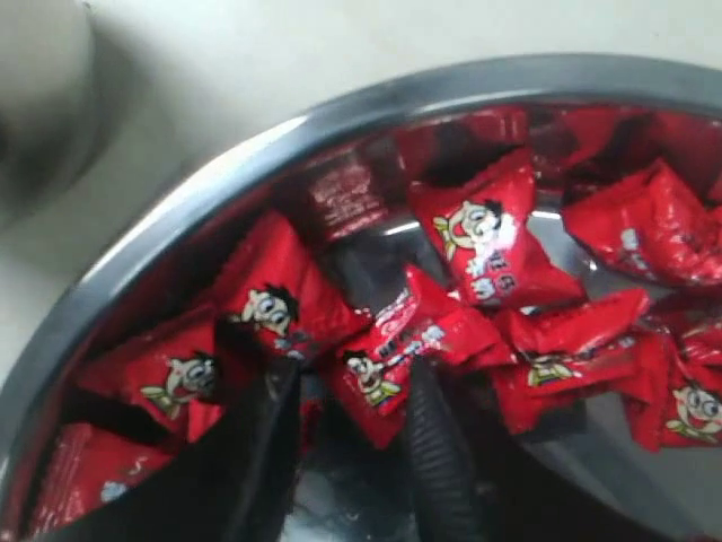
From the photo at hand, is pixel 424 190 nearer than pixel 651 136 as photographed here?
No

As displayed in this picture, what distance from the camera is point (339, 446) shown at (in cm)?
14.1

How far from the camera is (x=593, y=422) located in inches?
5.48

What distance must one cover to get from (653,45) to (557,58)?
5.9cm

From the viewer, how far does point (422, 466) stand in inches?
4.02

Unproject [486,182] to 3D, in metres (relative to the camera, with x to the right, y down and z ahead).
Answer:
(0.028, -0.015, 0.123)

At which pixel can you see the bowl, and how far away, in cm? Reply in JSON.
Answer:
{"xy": [158, 242], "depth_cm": 10.5}

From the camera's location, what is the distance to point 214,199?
4.05 inches

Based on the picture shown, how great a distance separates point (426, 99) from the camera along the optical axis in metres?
0.10

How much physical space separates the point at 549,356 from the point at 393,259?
4.3cm

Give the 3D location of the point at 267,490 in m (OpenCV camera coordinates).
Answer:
(-0.014, 0.036, 0.083)

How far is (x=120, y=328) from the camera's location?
0.11 m

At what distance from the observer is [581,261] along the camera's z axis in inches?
5.35

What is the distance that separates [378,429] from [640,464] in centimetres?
6.7

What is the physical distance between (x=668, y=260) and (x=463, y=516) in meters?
0.07

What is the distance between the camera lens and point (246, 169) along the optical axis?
101 millimetres

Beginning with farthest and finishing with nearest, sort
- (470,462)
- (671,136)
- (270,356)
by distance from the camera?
(270,356), (671,136), (470,462)

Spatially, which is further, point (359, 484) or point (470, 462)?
point (359, 484)
